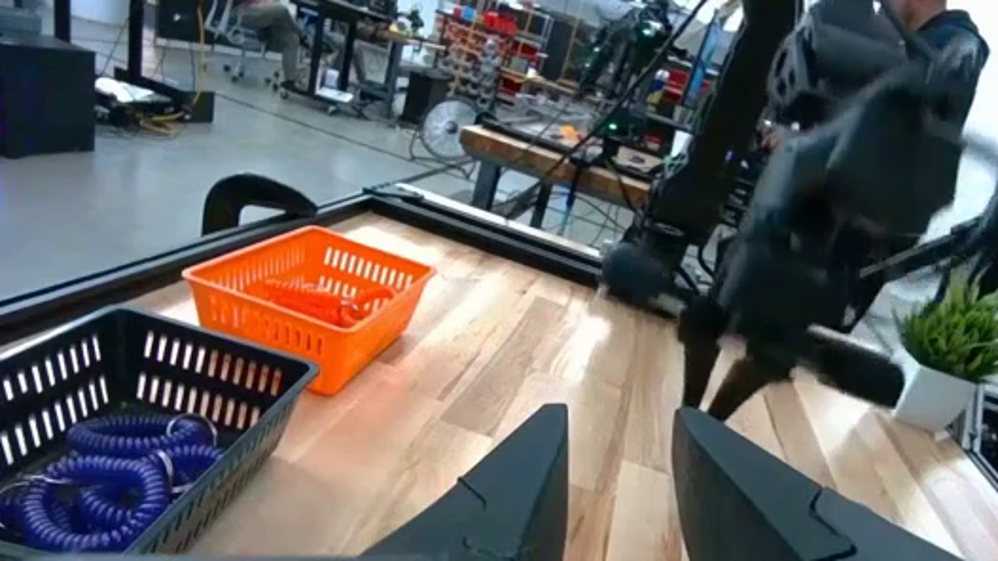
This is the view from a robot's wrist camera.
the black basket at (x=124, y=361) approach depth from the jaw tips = 205mm
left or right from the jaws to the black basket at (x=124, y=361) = Left
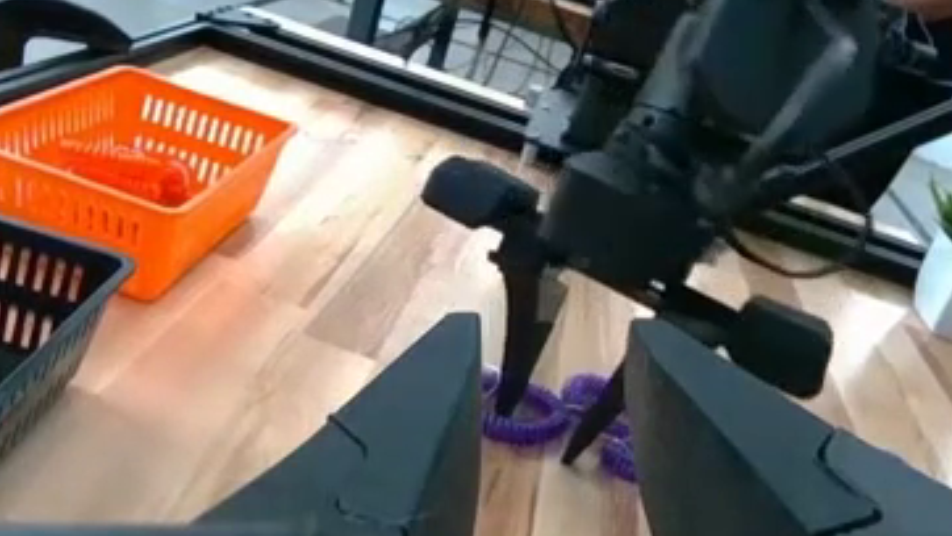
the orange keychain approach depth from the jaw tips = 345mm
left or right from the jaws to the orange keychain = Left
